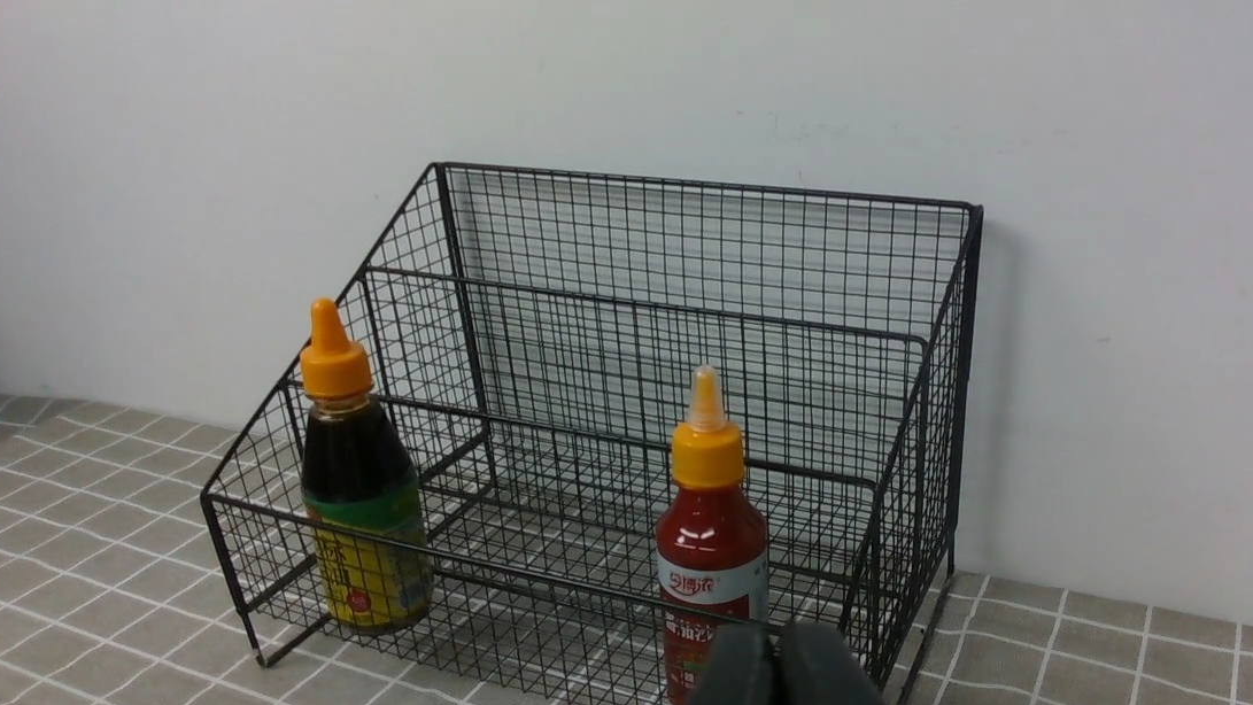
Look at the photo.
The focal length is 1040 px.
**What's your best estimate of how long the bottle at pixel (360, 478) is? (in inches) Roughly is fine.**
About 7 in, I think.

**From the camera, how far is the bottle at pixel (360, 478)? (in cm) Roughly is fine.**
53 cm, roughly.

